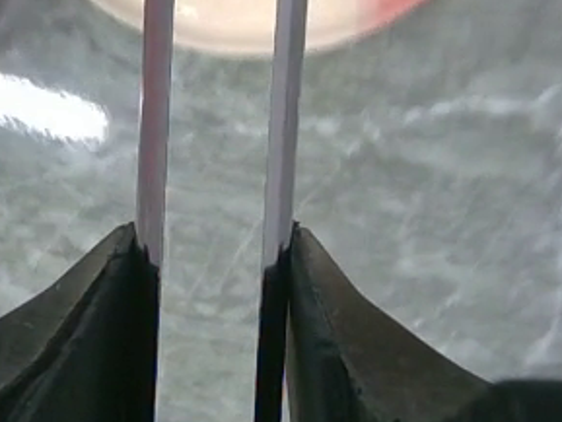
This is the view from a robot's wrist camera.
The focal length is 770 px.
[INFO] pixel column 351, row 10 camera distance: 0.296 m
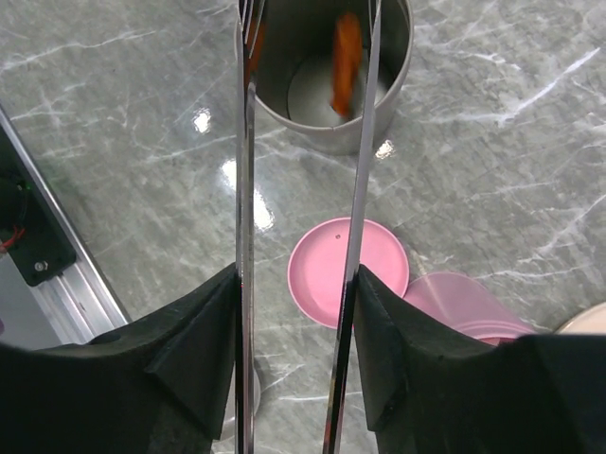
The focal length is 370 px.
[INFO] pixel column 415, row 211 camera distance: 0.361 m
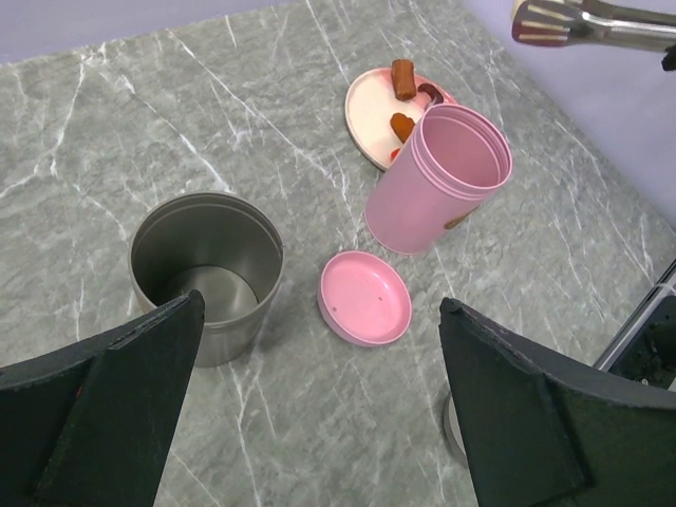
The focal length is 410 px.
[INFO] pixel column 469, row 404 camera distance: 0.116 m
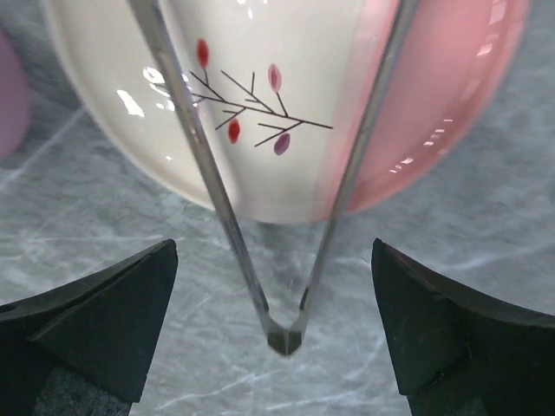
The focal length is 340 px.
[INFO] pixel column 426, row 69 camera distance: 0.160 m
